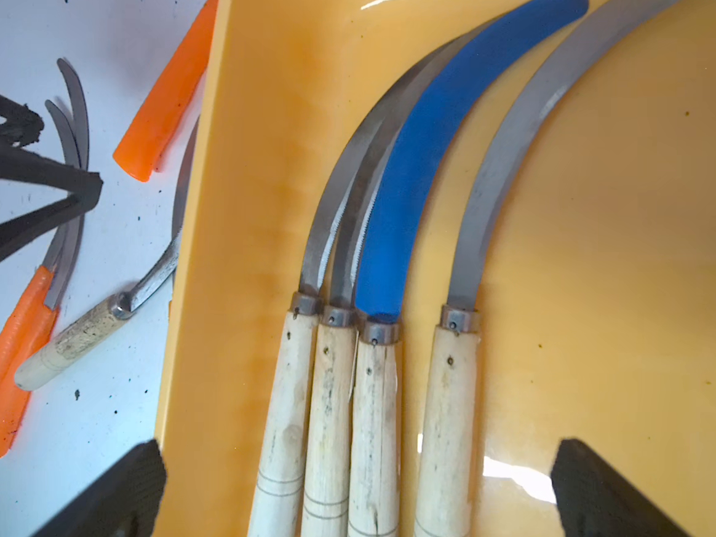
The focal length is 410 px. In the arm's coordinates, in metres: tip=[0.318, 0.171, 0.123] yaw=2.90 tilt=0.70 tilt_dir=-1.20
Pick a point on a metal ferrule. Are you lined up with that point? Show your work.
Metal ferrule: at (461, 320)
Where the gripper would land if lowered vertically: (455, 380)
Gap right in the image ≈ 0.003 m
Gap up in the image ≈ 0.023 m
Image right, in the arm's axes = (cos(yaw), sin(yaw)) = (cos(2.90), sin(2.90)) = (-0.971, 0.239)
Image up, in the arm's axes = (-sin(yaw), cos(yaw)) = (-0.239, -0.971)
Move = gap right * image right + gap up * image up = 0.003 * (-0.971, 0.239) + 0.023 * (-0.239, -0.971) = (-0.008, -0.022) m
Target = tip + move = (0.318, 0.171) + (-0.008, -0.022) = (0.310, 0.149) m
Distance to move = sqrt((-0.008)^2 + (-0.022)^2) = 0.023 m
Lined up (within 0.02 m)? 0.023 >= 0.02, so no
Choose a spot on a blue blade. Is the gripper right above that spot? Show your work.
Blue blade: at (547, 13)
Where the gripper would land if lowered vertically: (455, 380)
Gap right in the image ≈ 0.040 m
Gap up in the image ≈ 0.147 m
Image right, in the arm's axes = (cos(yaw), sin(yaw)) = (cos(2.90), sin(2.90)) = (-0.971, 0.239)
Image up, in the arm's axes = (-sin(yaw), cos(yaw)) = (-0.239, -0.971)
Move = gap right * image right + gap up * image up = 0.040 * (-0.971, 0.239) + 0.147 * (-0.239, -0.971) = (-0.074, -0.133) m
Target = tip + move = (0.318, 0.171) + (-0.074, -0.133) = (0.244, 0.038) m
Distance to move = sqrt((-0.074)^2 + (-0.133)^2) = 0.152 m
Lined up (within 0.02 m)? 0.152 >= 0.02, so no
